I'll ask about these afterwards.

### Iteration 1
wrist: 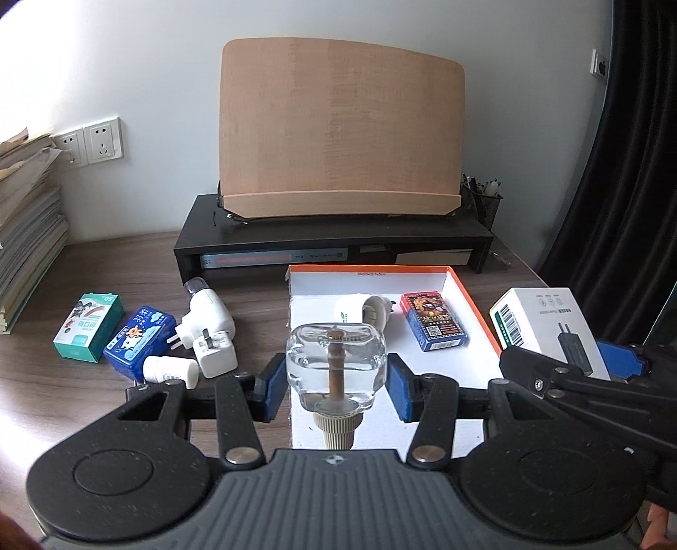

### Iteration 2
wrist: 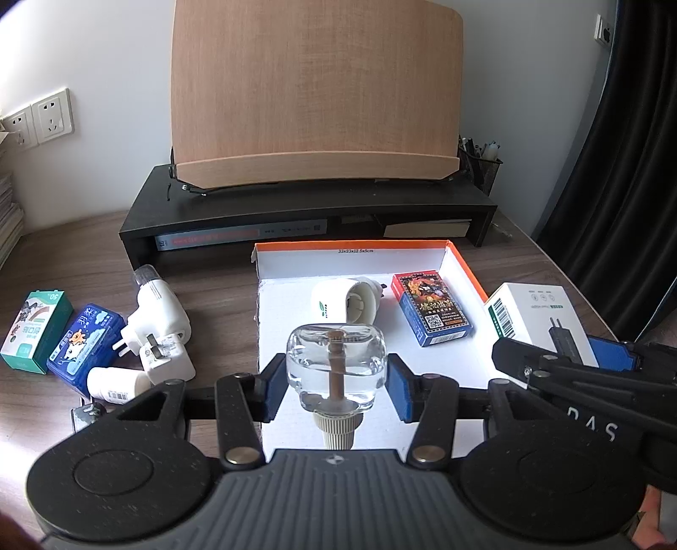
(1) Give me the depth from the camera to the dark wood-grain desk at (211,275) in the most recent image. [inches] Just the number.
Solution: 14.0
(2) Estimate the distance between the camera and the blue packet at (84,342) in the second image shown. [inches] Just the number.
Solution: 9.0
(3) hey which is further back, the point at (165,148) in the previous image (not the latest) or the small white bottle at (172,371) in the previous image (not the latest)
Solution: point at (165,148) in the previous image (not the latest)
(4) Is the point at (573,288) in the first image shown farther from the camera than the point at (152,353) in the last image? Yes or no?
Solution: Yes.
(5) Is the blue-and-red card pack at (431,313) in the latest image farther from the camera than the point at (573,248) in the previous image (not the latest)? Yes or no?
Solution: No.
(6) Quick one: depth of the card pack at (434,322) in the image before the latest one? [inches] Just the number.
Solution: 15.0
